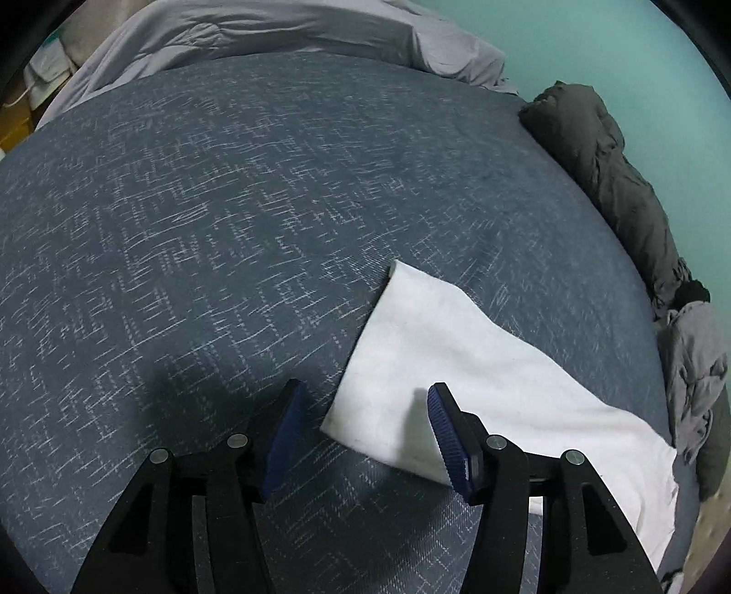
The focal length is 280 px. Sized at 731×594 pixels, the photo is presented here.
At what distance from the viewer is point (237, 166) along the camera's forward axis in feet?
0.489

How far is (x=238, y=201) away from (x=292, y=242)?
0.141ft

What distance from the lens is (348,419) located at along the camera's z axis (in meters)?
0.114

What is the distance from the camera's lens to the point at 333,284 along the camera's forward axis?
0.460 ft

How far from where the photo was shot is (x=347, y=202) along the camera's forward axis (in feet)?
0.550

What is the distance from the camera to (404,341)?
13.6 centimetres

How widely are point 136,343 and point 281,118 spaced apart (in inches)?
7.76

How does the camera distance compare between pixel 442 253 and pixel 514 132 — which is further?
pixel 514 132

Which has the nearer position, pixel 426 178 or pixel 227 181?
pixel 227 181

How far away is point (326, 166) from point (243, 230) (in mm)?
80

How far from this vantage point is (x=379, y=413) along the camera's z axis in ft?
0.388

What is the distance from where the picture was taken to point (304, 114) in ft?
0.643

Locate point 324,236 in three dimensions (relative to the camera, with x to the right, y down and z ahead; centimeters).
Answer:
(-2.3, -4.1, 15.1)

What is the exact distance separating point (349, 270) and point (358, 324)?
0.030 m

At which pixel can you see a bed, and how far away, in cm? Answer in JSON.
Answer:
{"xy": [229, 206], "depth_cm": 13.6}

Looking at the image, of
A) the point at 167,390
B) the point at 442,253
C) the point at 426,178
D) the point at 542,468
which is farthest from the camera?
the point at 426,178

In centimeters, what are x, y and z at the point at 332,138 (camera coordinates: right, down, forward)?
(-2.6, -13.6, 19.2)

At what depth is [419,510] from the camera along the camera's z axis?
10.6cm
